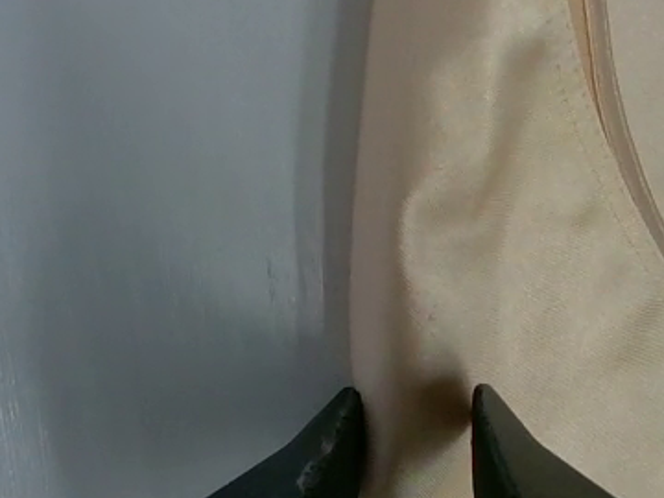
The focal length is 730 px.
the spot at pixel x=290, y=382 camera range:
5.6 in.
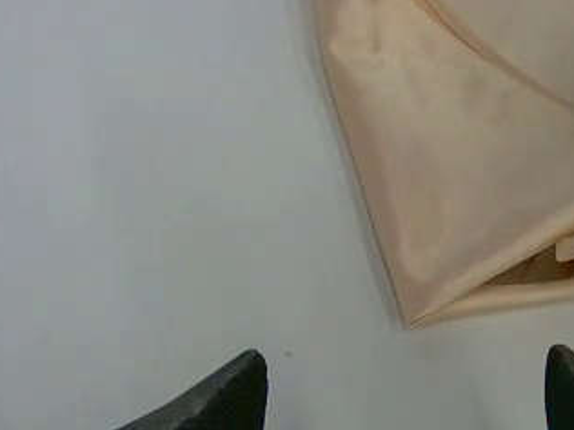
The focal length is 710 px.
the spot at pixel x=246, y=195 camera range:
11.1 in.
